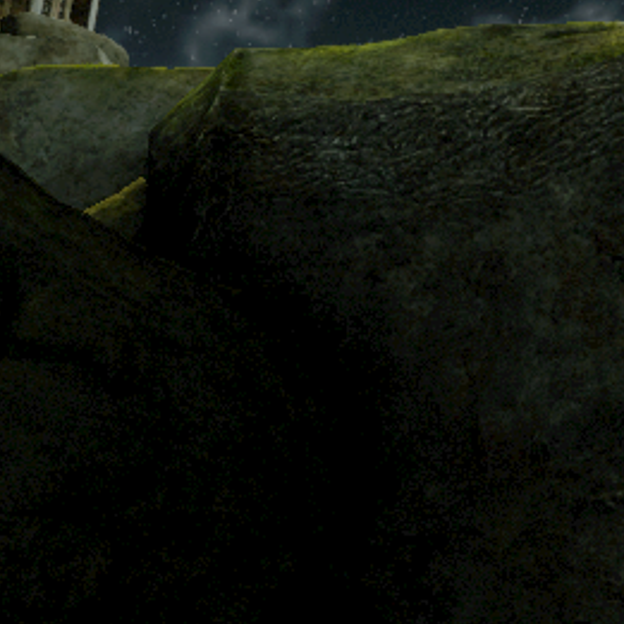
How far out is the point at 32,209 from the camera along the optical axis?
229 cm

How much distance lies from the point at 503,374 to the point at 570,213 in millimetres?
791

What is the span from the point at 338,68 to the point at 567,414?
2.16 metres

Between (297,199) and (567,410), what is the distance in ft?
5.20

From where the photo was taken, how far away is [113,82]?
6129 mm

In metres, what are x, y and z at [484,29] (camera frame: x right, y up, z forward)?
(0.92, 1.47, 4.29)

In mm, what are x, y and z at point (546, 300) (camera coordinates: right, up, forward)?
(1044, 37, 3446)

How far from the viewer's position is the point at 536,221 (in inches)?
140

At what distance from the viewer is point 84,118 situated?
233 inches

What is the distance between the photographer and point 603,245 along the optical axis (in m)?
3.45

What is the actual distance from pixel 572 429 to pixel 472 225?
1.03 metres

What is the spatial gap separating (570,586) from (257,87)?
2821mm

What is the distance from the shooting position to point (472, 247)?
11.8ft

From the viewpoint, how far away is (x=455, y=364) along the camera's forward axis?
11.4ft

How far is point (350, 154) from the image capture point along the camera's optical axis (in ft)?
12.5

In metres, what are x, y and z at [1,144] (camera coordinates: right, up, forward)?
(-2.29, 1.20, 5.82)

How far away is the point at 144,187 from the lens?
4888mm
